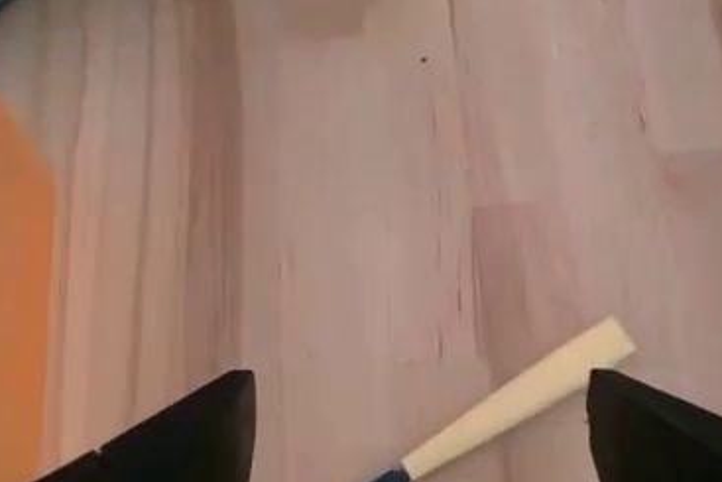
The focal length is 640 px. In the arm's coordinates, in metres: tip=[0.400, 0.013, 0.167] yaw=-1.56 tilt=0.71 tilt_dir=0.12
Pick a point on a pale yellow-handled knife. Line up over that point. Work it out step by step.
Pale yellow-handled knife: pixel (522, 402)
Where the gripper would land: (432, 479)
Offset right in the image ≈ 0.039 m
Offset up in the image ≈ 0.031 m
Image right, in the arm's axes = (cos(yaw), sin(yaw)) = (cos(-1.56), sin(-1.56)) = (0.011, -1.000)
Image up, in the arm's axes = (-sin(yaw), cos(yaw)) = (1.000, 0.011)
Move = offset right × image right + offset up × image up = 0.039 × (0.011, -1.000) + 0.031 × (1.000, 0.011) = (0.031, -0.039) m
New position = tip + move = (0.400, 0.013) + (0.031, -0.039) = (0.431, -0.026) m
Length of the move = √(0.031² + (-0.039)²) = 0.050 m
Already lined up (within 0.02 m)? 0.050 ≥ 0.02, so no
